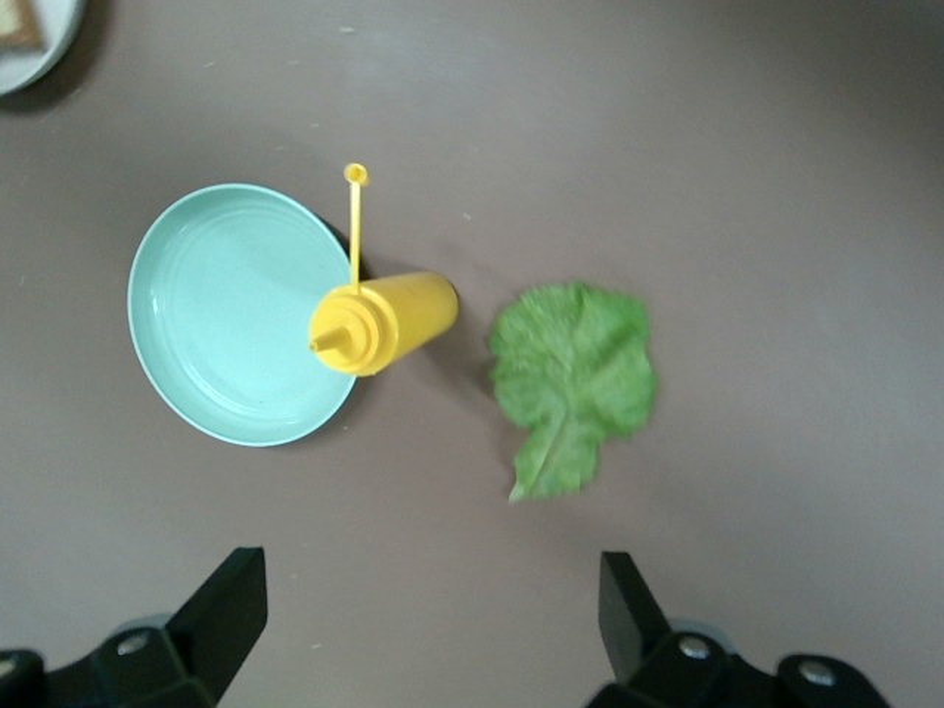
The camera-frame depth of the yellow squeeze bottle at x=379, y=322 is 28 centimeters.
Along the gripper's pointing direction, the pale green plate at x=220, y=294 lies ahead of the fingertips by 30 centimeters.
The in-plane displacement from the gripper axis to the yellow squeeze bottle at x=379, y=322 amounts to 3 centimeters to the left and 6 centimeters up.
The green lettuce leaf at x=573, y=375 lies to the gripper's right.
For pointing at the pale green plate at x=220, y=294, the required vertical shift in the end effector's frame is up.
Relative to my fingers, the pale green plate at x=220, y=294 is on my left.
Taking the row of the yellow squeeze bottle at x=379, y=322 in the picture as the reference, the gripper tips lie below it.
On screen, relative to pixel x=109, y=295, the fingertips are lower.
